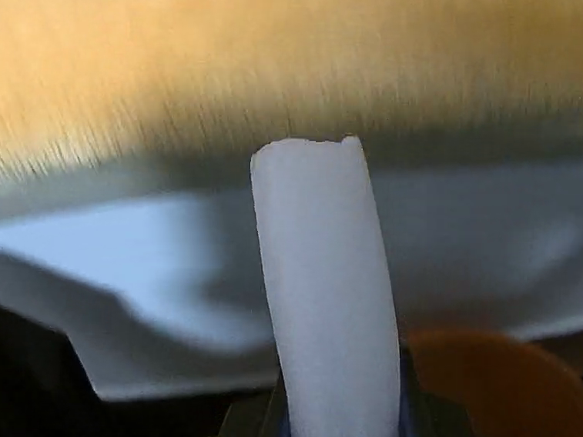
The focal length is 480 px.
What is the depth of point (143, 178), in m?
0.147
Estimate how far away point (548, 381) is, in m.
0.320
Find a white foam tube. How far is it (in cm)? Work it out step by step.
Position in the image: (330, 351)
Edge pixels: (286, 392), (399, 379)
Size in the image = √((399 - 286)² + (392 - 379)²) = 114 px
Real size ≈ 2.3 cm
Distance from the camera = focal length · real size / size in the image = 480 · 2.3 / 114 = 9.7 cm
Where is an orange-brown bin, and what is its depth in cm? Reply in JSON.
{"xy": [531, 405], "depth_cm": 35.2}
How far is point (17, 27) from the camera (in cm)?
10.2
